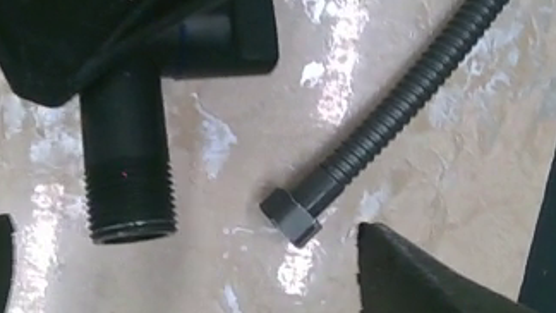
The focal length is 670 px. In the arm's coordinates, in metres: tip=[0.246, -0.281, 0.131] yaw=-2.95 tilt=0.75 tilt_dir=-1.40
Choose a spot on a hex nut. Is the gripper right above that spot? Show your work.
Hex nut: pixel (290, 215)
Where the gripper would land: (189, 161)
Error right in the picture ≈ 0.038 m
Error up in the picture ≈ -0.018 m
Picture right, in the arm's axes = (cos(yaw), sin(yaw)) = (cos(-2.95), sin(-2.95)) = (-0.982, -0.190)
Picture up, in the arm's axes = (-sin(yaw), cos(yaw)) = (0.190, -0.982)
Move = error right × picture right + error up × picture up = 0.038 × (-0.982, -0.190) + (-0.018) × (0.190, -0.982) = (-0.041, 0.010) m
Goal = tip + move = (0.246, -0.281) + (-0.041, 0.010) = (0.205, -0.271) m
Length of the move = √((-0.041)² + 0.010²) = 0.042 m
Lined up (within 0.02 m)? 0.042 ≥ 0.02, so no
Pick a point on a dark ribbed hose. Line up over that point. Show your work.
Dark ribbed hose: pixel (477, 12)
Where the gripper would land: (189, 161)
Error right in the picture ≈ 0.110 m
Error up in the picture ≈ 0.059 m
Picture right, in the arm's axes = (cos(yaw), sin(yaw)) = (cos(-2.95), sin(-2.95)) = (-0.982, -0.190)
Picture up, in the arm's axes = (-sin(yaw), cos(yaw)) = (0.190, -0.982)
Move = error right × picture right + error up × picture up = 0.110 × (-0.982, -0.190) + 0.059 × (0.190, -0.982) = (-0.097, -0.079) m
Goal = tip + move = (0.246, -0.281) + (-0.097, -0.079) = (0.149, -0.360) m
Length of the move = √((-0.097)² + (-0.079)²) = 0.125 m
Already lined up (within 0.02 m)? 0.125 ≥ 0.02, so no
